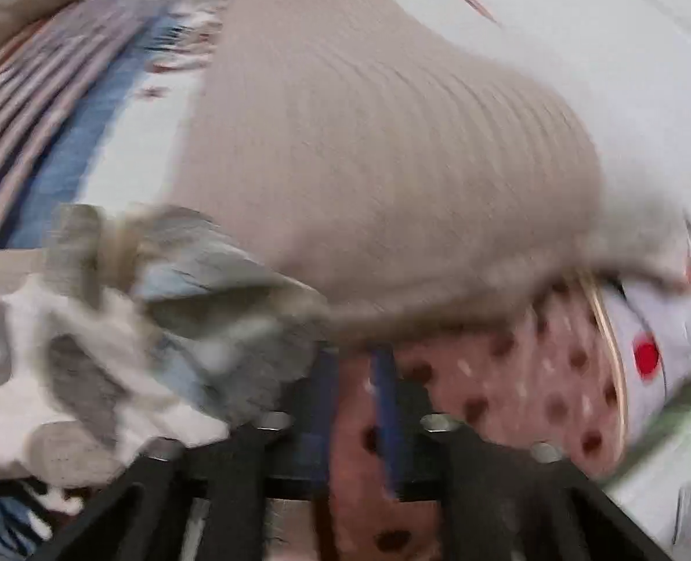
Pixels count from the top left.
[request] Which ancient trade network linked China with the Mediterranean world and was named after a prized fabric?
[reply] It was the Silk Road.
[request] In this image, which is closer: the dotted pink sheet seen at (x=507, y=388) or the spot at (x=396, y=181)?
[reply] the spot at (x=396, y=181)
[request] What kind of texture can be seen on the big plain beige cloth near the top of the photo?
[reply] It has fine ribbed lines running along it.
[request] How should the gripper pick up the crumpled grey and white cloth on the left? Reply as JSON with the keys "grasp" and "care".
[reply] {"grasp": "pinch a raised fold between the two fingers", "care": "lift slowly so it doesn't drag the other fabrics along"}
[request] For the spot at (x=61, y=158) and the spot at (x=565, y=133), whose distance to the camera is larger?
[reply] the spot at (x=61, y=158)
[request] If you measured straight from the dotted pink sheet seen at (x=507, y=388) to the spot at (x=603, y=50) with a ruler, what would you get (centimeters)?
[reply] 38.5 centimeters
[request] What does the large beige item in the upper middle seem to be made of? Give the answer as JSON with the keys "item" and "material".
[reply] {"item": "large beige item", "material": "soft ribbed fabric, probably knit"}
[request] Taking depth into account, what's the distance between the spot at (x=57, y=142) and the spot at (x=61, y=158) (centimeters)?
[reply] 4.1 centimeters
